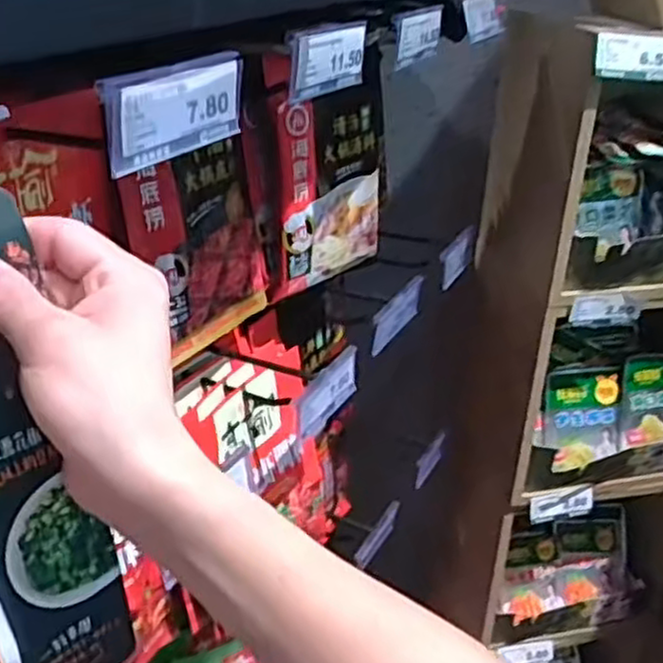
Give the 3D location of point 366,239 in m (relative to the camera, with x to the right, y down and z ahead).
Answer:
(0.038, -0.099, 0.788)

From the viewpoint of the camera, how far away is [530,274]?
2.862ft

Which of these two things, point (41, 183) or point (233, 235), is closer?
point (41, 183)

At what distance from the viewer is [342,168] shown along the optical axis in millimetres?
722

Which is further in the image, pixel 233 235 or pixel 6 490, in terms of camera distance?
pixel 233 235

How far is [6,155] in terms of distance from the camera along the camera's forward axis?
446mm

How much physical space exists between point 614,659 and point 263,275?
101.2cm

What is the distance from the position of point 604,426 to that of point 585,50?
0.477m

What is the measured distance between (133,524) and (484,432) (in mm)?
810

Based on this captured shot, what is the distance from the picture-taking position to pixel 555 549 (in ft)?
3.802

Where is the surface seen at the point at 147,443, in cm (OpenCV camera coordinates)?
(-6.7, 4.0, 27.2)

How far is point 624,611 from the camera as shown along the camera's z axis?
1.168 metres

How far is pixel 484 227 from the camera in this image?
983 mm

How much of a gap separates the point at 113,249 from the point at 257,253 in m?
0.397

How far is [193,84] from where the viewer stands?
1.240ft

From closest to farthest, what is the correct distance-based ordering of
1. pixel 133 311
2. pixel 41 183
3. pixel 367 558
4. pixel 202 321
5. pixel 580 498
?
pixel 133 311 < pixel 41 183 < pixel 202 321 < pixel 367 558 < pixel 580 498

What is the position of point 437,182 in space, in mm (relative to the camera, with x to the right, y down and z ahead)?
(184, -258, 1265)

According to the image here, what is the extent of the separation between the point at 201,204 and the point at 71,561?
0.340m

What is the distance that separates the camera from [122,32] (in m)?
0.326

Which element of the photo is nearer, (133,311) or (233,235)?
(133,311)

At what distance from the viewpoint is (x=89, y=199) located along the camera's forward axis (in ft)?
1.752

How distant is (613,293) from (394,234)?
23.18 inches

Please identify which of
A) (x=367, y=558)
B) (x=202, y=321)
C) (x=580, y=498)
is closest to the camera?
(x=202, y=321)
